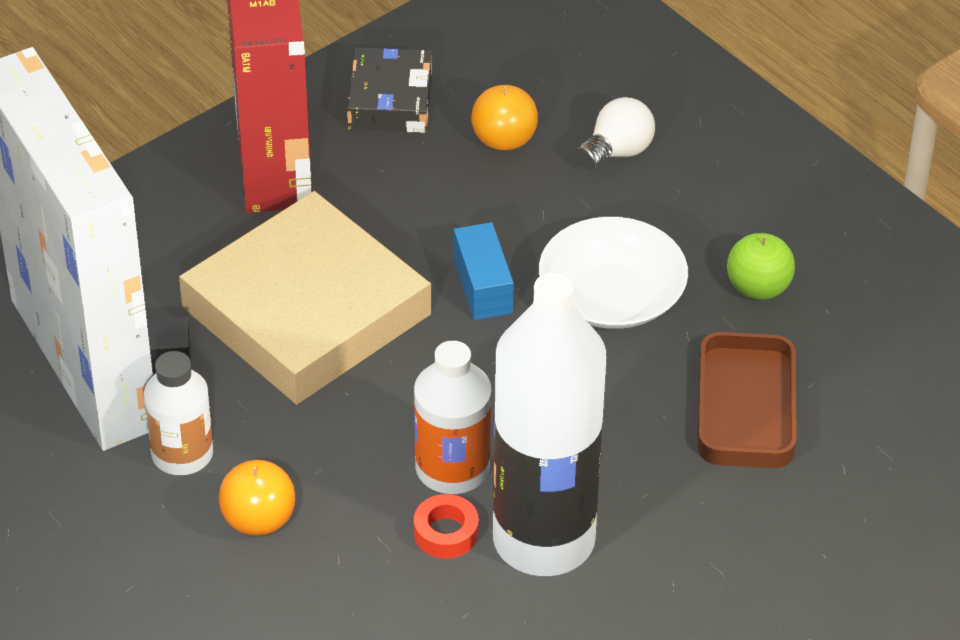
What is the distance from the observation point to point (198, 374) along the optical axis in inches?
98.78

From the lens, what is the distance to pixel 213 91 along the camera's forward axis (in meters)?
4.130

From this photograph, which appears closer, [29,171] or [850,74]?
[29,171]

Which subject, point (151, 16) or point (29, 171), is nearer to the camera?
point (29, 171)

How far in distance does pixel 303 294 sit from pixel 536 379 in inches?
15.63

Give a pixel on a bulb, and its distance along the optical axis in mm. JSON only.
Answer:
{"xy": [618, 132], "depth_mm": 2772}

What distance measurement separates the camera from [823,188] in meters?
2.786

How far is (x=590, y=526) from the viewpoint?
8.051ft

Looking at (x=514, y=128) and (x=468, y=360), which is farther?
(x=514, y=128)

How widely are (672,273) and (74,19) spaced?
69.79 inches

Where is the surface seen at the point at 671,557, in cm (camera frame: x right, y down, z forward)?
(16.3, 20.2, 248.4)

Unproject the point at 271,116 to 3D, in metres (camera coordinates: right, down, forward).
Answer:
(-0.191, -0.186, 2.669)

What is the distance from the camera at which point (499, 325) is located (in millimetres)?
2663

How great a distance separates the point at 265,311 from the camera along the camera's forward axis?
2.615 meters

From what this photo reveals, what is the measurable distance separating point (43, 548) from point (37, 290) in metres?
0.233

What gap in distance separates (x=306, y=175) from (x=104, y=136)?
4.559ft

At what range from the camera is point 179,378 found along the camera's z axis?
2467mm

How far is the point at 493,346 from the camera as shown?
2.646 metres
